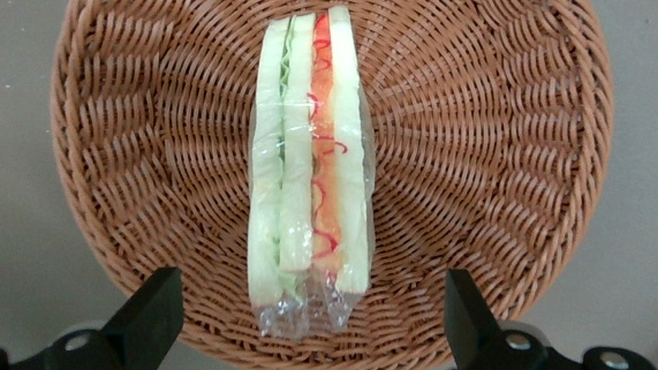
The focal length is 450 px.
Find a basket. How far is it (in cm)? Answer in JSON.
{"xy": [497, 58], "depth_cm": 26.6}
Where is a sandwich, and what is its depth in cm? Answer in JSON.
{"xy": [309, 183], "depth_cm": 18.5}
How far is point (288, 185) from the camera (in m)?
0.185
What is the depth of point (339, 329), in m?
0.177
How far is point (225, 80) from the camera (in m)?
0.266
